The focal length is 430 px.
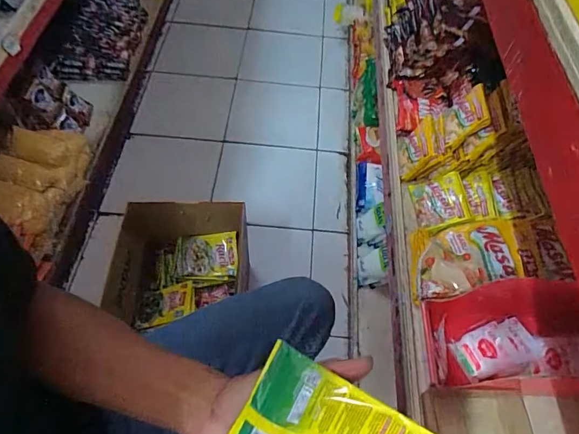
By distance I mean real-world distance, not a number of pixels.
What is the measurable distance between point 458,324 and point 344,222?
0.658 meters

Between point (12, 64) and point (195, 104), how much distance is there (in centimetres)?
83.2

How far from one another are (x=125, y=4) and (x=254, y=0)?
1.749ft

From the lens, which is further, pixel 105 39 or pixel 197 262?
pixel 105 39

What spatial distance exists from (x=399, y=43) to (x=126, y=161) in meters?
0.884

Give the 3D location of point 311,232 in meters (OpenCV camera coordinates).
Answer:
(0.063, 0.042, 1.195)

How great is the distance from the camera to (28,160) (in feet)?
3.466

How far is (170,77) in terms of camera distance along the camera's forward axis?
5.155 ft

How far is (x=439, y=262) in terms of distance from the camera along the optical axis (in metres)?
0.593

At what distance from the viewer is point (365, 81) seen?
123.5cm

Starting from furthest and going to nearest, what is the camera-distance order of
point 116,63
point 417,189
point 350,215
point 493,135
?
point 116,63
point 350,215
point 417,189
point 493,135

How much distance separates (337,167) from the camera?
1315 millimetres

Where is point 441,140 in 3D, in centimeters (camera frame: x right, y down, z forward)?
(23.5, -11.8, 64.8)

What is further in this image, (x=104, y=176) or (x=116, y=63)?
(x=116, y=63)

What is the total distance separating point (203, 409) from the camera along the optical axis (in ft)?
1.097

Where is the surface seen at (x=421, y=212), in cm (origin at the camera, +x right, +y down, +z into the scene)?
(20.3, -0.8, 64.8)

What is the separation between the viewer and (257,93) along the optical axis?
5.232 feet

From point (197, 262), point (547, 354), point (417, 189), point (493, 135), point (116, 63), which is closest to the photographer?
point (547, 354)

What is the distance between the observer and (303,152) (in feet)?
4.378

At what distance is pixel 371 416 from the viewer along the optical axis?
11.25 inches

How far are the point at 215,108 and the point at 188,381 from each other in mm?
1449

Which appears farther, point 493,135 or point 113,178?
point 113,178

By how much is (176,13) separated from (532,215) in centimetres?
154.9
